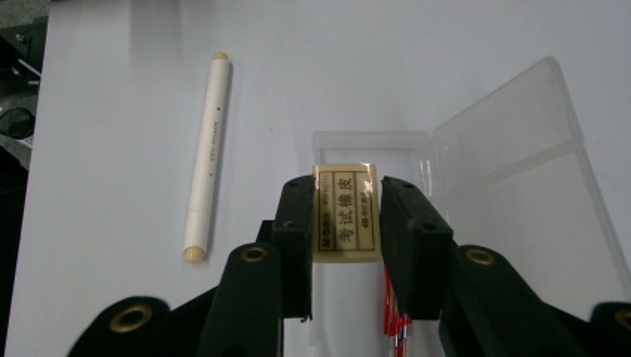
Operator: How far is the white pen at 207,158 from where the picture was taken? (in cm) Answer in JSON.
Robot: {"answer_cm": 20.0}
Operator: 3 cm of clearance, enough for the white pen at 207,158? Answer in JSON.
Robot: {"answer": true}
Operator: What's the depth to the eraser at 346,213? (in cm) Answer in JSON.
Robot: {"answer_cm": 8.5}
